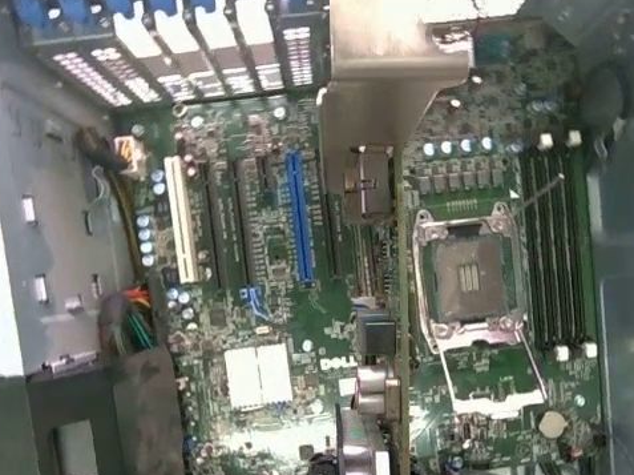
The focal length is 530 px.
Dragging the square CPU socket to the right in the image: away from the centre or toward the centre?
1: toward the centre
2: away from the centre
2
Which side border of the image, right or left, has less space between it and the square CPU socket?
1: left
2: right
2
